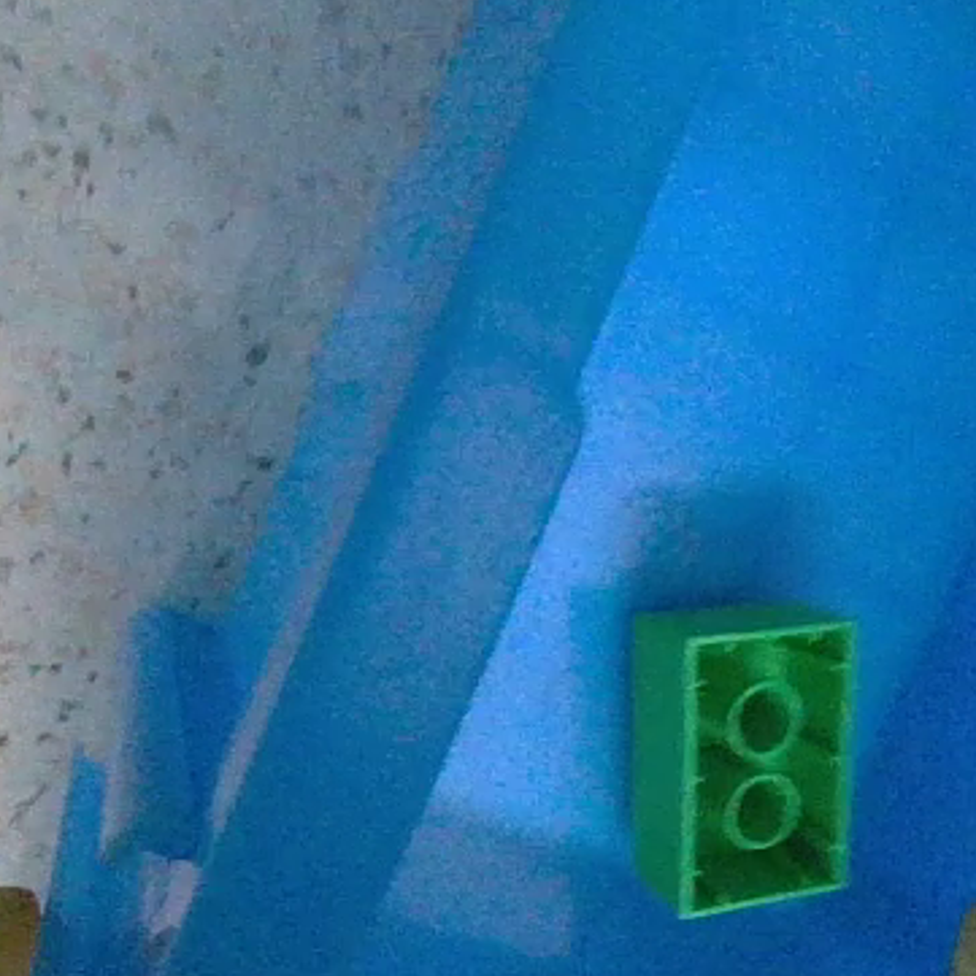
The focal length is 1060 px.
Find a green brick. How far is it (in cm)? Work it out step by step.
Pixel: (739, 688)
Endpoints: (743, 609), (743, 907)
Size in the image = 907 − 609 = 298 px
Actual size ≈ 5.1 cm
Depth = focal length × actual size ÷ size in the image = 1060 × 5.1 ÷ 298 = 18.1 cm
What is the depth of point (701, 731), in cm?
18.2
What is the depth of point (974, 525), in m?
0.205
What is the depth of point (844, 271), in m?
0.186
